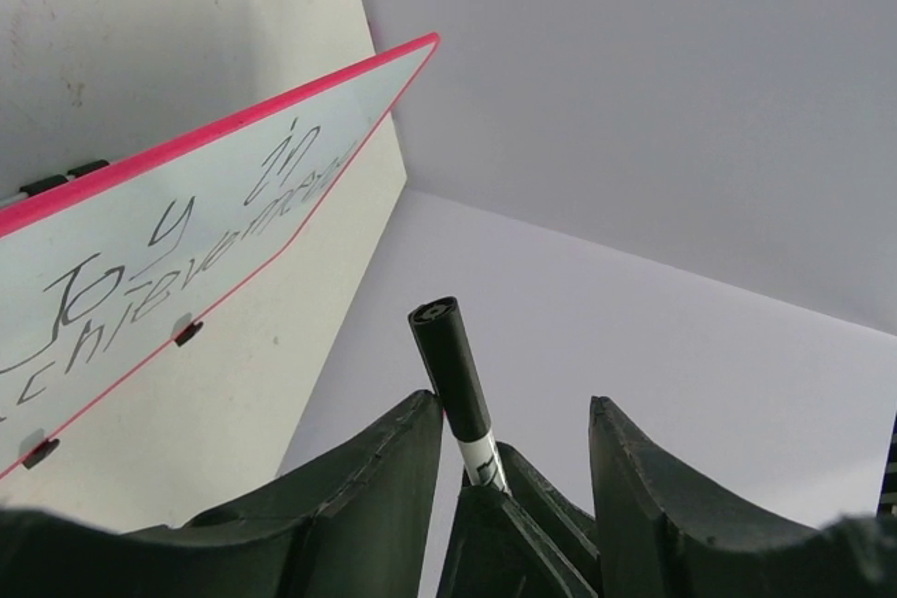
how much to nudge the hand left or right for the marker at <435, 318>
1.7 cm left
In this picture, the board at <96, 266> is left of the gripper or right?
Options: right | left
left
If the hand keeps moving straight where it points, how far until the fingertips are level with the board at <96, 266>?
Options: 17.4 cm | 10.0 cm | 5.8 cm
10.0 cm
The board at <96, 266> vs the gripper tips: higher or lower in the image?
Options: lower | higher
higher
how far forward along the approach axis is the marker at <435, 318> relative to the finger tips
0.9 cm
